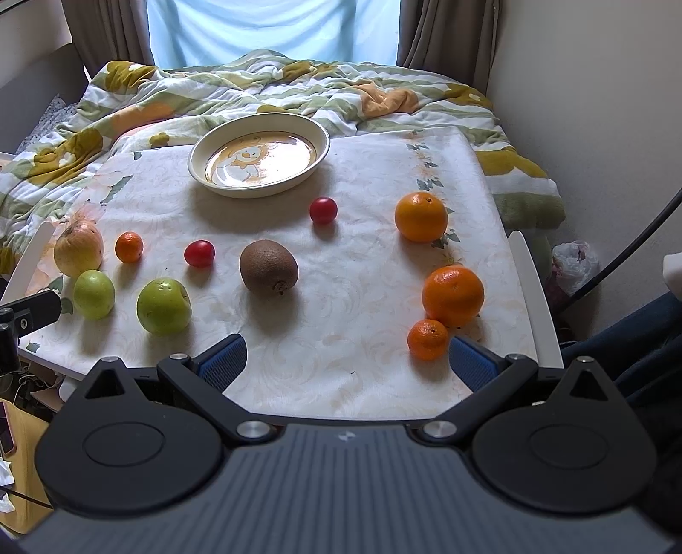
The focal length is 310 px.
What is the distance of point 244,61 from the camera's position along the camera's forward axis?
3.639 feet

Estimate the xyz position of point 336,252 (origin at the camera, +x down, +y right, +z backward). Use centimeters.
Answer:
(-1.0, -0.8, -33.2)

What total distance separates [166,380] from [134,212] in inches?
15.28

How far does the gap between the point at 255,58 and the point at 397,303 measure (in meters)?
1.30

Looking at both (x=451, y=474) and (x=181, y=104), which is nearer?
(x=451, y=474)

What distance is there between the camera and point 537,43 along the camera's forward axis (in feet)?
2.46

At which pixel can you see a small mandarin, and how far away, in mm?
[427,339], 247 mm

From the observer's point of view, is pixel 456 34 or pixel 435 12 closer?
pixel 435 12

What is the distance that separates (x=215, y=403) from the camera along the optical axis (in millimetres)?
65

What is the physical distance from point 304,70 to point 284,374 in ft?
3.89

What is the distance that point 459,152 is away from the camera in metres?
0.45

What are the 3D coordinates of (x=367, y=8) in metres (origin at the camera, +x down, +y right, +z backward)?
(-1.219, 0.107, -1.165)

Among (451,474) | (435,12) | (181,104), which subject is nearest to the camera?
(451,474)

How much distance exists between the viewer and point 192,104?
87.3cm

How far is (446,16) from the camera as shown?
1037 millimetres

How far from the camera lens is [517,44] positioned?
87.2 centimetres

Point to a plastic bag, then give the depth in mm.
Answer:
[573, 264], 665 mm

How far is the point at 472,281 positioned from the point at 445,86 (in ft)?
3.45

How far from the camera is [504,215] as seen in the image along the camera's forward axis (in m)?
0.57

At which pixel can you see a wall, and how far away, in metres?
(597, 107), 0.558 metres
